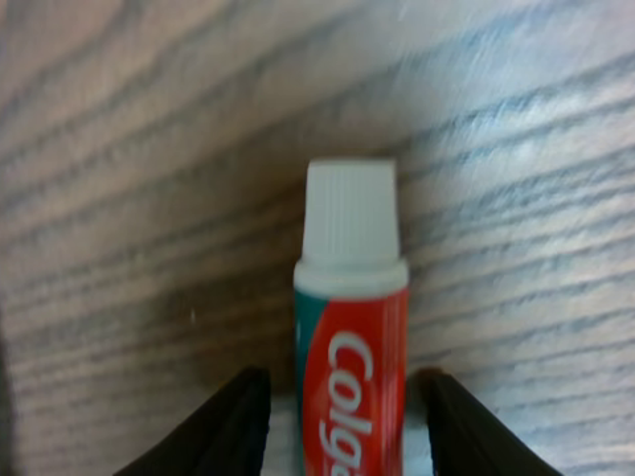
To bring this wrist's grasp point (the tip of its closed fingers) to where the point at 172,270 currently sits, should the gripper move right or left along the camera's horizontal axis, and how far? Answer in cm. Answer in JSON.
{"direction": "left", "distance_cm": 3.9}

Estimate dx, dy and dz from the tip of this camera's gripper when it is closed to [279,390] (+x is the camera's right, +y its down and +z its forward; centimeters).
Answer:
(-1.4, 0.2, 0.7)

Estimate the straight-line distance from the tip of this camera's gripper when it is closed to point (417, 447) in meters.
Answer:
0.02

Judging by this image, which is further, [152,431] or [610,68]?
[152,431]

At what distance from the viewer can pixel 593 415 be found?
0.09 meters

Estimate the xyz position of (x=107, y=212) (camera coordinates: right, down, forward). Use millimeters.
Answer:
(-47, -6, 101)

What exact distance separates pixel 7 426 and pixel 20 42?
0.304 ft

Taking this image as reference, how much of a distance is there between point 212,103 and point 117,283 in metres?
0.05

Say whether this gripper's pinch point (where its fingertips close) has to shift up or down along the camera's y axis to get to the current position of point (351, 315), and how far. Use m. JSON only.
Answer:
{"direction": "up", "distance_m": 0.021}

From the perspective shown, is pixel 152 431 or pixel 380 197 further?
pixel 152 431

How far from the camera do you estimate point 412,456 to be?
0.10 meters

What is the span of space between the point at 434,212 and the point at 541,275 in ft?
0.09

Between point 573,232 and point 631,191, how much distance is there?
14 millimetres

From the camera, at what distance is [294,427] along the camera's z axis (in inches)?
4.04

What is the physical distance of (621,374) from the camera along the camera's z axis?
90mm

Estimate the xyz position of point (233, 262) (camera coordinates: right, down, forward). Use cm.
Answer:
(-1.9, 0.6, 9.8)

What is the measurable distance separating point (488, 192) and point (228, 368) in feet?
0.23

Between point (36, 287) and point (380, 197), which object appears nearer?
point (380, 197)

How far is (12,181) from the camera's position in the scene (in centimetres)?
10.3

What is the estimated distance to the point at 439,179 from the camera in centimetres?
8.9

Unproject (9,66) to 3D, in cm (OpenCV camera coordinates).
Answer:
(-6.7, -3.8, 9.9)

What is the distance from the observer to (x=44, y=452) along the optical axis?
113 millimetres

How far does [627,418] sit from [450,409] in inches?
2.00

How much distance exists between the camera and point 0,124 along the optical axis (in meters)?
0.10

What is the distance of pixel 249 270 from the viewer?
9.8 cm
